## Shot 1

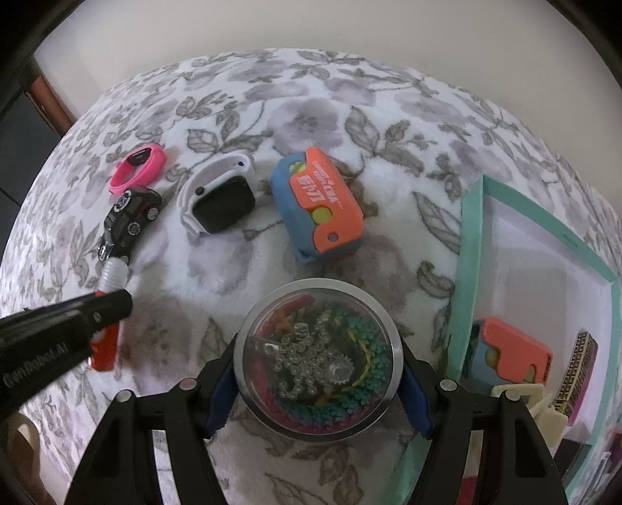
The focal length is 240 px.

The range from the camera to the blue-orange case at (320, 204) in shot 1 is 124 mm.
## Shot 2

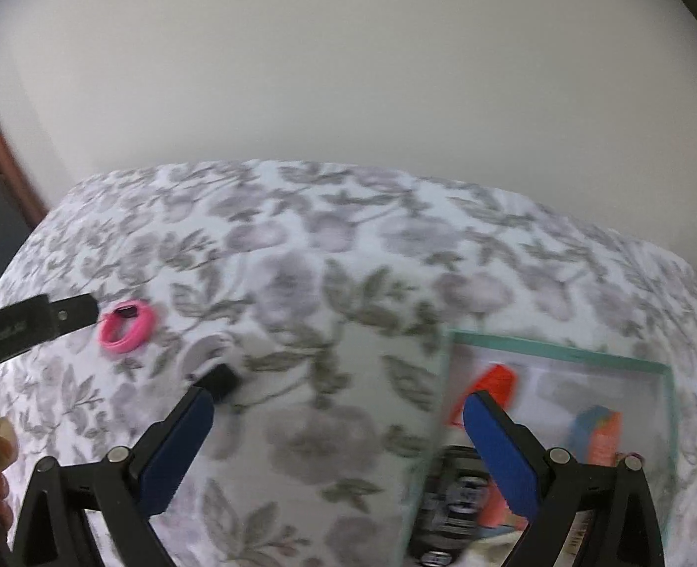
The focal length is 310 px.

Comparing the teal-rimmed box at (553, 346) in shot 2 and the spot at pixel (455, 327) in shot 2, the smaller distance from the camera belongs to the teal-rimmed box at (553, 346) in shot 2.
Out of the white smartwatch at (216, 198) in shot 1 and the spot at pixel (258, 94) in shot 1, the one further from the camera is the spot at pixel (258, 94) in shot 1.
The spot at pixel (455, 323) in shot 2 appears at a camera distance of 222 mm.
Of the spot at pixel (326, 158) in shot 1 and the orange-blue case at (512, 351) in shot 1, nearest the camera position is the orange-blue case at (512, 351) in shot 1.
